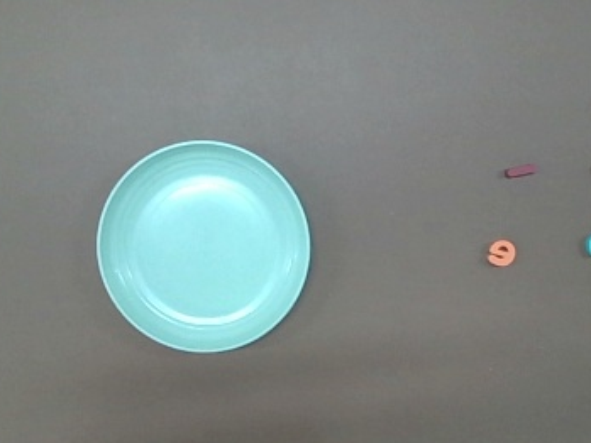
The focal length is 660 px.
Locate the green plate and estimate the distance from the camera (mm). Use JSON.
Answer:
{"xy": [204, 246], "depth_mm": 625}

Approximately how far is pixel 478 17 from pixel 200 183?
30.3cm

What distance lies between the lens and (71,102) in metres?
0.620

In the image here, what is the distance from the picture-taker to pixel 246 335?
0.615 metres

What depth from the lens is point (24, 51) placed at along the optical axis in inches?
24.25

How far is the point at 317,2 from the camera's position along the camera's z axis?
2.059ft

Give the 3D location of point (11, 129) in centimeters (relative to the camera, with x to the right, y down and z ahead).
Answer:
(-26.8, -8.7, 61.8)

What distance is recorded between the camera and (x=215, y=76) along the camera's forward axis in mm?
626

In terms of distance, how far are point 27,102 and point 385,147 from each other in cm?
33.9

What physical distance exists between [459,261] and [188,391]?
0.970 ft

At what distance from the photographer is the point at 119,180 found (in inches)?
24.61

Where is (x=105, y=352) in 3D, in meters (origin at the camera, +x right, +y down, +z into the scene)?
(-0.186, 0.129, 0.631)

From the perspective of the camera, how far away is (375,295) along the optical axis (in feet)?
2.106

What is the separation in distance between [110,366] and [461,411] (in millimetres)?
353

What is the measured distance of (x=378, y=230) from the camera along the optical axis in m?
0.639

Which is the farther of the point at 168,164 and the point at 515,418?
the point at 515,418
